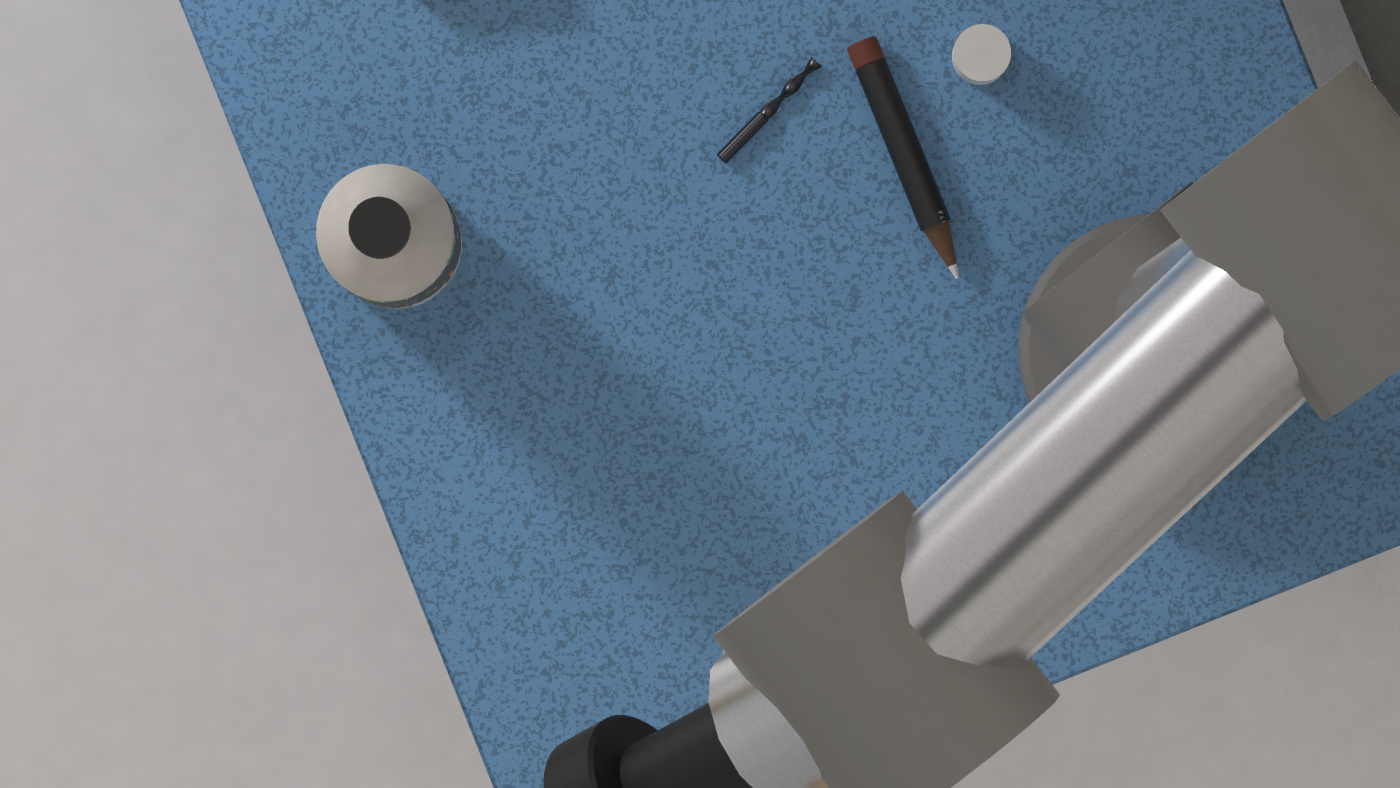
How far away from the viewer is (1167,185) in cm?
311.5

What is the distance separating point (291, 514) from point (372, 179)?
40.30 inches

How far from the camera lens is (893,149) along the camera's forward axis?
3.10m

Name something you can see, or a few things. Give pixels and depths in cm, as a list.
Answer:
- bottle [389, 236]: 295.0 cm
- cylinder [981, 54]: 309.1 cm

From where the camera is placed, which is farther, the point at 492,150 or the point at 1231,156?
the point at 492,150

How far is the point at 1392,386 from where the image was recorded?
10.213 ft

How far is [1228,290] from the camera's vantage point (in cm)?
255.6

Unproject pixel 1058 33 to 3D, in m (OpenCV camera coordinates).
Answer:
(0.185, -0.186, 3.117)

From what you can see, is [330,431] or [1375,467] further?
[330,431]

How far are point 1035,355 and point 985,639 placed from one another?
48.6cm

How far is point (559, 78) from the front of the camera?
3.12 m

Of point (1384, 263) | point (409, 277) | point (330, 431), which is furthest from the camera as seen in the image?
point (330, 431)

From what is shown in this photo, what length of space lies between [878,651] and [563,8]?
61.5 centimetres

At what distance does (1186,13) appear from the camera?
3.12 m

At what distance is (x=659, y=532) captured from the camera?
3112 millimetres

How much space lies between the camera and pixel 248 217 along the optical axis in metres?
3.99

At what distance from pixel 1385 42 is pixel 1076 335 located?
39.86 inches

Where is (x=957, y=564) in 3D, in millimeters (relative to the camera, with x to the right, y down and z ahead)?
(111, 74, 2604)
